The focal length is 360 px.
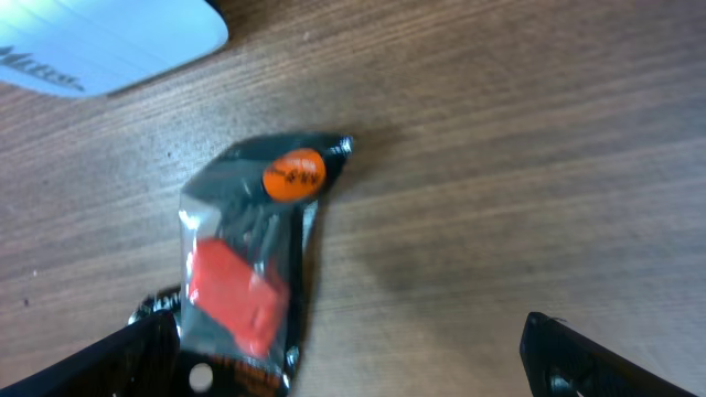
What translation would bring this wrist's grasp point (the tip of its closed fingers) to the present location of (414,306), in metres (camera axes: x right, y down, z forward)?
(0.027, 0.010, 0.054)

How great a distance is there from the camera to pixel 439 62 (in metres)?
0.134

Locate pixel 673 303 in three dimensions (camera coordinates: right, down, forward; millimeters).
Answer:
(117, 38, 128)

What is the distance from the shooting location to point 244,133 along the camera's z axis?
0.156 m

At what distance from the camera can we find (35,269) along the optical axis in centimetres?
19.4

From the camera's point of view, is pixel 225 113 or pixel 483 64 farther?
pixel 225 113

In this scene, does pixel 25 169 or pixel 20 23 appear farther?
pixel 25 169

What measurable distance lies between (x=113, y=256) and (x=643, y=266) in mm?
233

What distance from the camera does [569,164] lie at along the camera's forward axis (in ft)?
0.424

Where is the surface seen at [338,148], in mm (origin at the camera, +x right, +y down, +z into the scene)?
(-4, -19, 141)

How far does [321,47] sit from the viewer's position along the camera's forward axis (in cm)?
14.3

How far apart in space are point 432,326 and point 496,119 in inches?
3.42

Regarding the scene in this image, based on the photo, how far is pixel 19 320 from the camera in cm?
20.2

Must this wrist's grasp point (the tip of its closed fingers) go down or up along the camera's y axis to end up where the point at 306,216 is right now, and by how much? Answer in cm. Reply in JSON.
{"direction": "up", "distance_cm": 2.7}

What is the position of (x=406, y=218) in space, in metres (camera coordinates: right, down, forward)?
(0.023, 0.009, 0.145)

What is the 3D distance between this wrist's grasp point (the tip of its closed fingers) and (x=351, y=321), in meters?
0.065

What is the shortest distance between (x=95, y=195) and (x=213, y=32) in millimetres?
108

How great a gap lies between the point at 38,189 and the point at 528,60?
0.240 meters

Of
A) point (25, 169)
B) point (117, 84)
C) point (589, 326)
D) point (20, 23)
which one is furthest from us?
point (25, 169)

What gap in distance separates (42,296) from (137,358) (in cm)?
17.1

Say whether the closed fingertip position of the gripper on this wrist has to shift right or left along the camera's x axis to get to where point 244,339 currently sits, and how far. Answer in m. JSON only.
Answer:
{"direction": "left", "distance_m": 0.039}

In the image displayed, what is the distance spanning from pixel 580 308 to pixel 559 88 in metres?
0.082

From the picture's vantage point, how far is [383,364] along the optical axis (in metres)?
0.156

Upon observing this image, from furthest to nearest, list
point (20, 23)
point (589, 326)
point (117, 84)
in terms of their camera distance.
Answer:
point (117, 84)
point (589, 326)
point (20, 23)

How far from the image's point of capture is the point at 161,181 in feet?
0.552

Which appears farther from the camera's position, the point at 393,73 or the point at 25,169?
the point at 25,169

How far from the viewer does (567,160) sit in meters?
0.129
